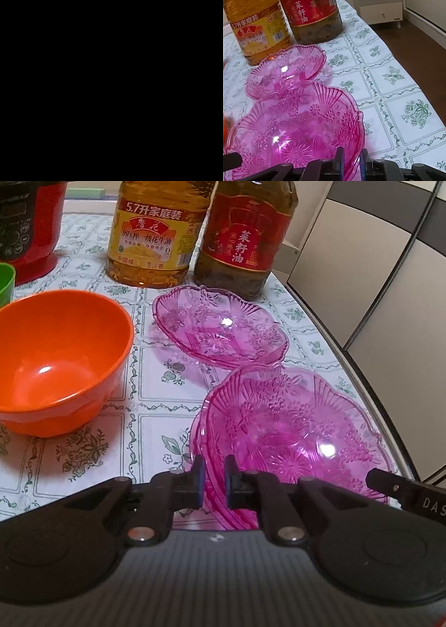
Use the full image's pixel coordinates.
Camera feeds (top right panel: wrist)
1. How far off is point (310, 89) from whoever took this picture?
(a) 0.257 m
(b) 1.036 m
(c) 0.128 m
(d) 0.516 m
a
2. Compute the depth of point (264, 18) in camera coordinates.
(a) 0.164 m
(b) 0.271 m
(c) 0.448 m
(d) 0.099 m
c
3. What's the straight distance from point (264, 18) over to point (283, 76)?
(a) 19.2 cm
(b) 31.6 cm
a
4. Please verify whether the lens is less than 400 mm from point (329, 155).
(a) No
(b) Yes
b
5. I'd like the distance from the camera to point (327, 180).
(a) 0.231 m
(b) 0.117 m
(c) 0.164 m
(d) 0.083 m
d
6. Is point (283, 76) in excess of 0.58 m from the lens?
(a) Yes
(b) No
b
